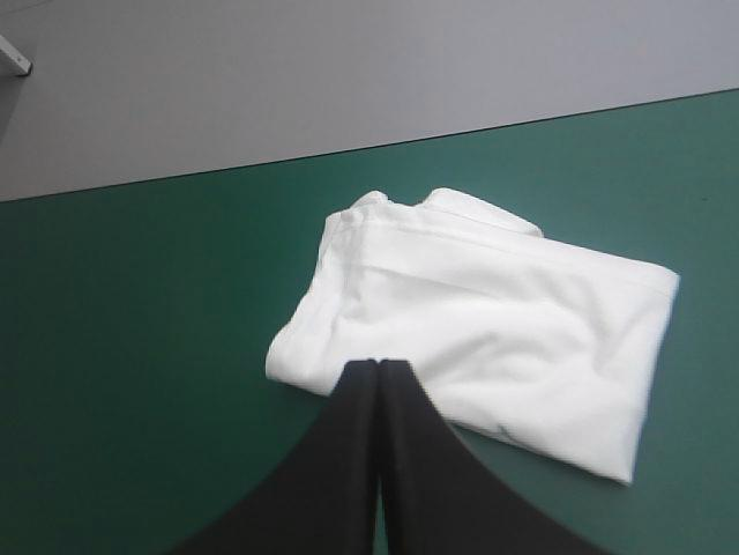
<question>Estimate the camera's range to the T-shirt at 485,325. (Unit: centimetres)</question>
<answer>42.9 cm.</answer>
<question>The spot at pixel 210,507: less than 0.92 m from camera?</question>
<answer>Yep.</answer>
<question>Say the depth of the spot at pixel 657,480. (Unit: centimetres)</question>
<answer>38.9 cm.</answer>
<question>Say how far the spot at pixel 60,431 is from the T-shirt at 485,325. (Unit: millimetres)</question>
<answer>400 mm.</answer>
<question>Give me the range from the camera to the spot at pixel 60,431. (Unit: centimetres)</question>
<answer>52.9 cm.</answer>
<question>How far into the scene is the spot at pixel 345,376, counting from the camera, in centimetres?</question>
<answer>10.7 cm.</answer>
